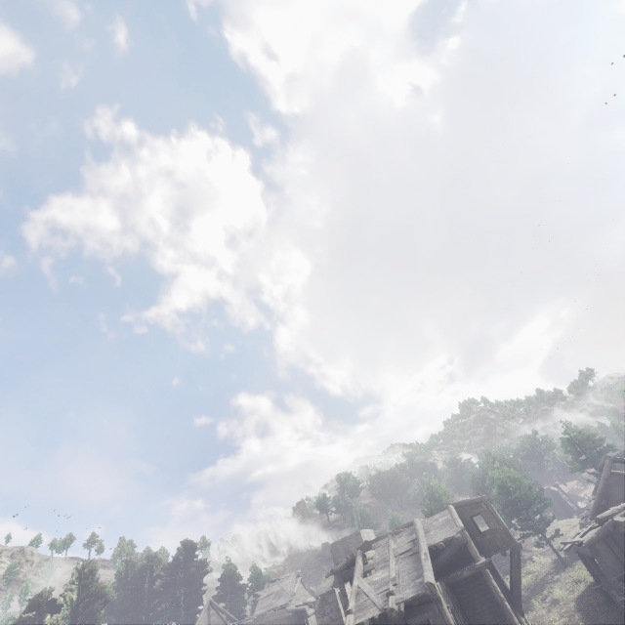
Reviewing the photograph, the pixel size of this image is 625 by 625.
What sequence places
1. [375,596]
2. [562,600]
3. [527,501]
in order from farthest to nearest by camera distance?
[527,501], [562,600], [375,596]

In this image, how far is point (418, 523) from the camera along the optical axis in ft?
67.0

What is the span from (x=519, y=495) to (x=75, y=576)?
50007 millimetres

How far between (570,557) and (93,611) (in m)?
50.5

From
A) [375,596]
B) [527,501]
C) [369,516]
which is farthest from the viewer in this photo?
[369,516]

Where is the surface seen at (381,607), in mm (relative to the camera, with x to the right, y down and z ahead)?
(3461, 14852, 15711)

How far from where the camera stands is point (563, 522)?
45031 mm

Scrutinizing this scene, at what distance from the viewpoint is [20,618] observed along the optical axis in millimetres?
32281

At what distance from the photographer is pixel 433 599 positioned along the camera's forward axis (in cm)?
1544

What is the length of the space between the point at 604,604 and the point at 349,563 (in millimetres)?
17735

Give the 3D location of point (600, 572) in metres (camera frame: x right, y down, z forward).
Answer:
(19.02, 17.22, 20.67)

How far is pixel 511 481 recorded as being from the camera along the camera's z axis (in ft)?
111

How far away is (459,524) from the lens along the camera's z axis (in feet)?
60.7

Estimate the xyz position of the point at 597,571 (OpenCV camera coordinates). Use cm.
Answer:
(1890, 1722, 2075)

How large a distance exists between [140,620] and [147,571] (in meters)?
6.10

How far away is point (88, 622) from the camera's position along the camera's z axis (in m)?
33.8

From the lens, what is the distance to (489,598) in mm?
17891

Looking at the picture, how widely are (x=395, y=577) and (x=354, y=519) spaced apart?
4214 centimetres

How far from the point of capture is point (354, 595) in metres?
17.7

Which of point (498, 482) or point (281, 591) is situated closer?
point (498, 482)

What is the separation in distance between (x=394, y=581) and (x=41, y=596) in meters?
41.6

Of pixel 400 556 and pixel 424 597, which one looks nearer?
pixel 424 597

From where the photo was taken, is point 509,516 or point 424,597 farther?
point 509,516
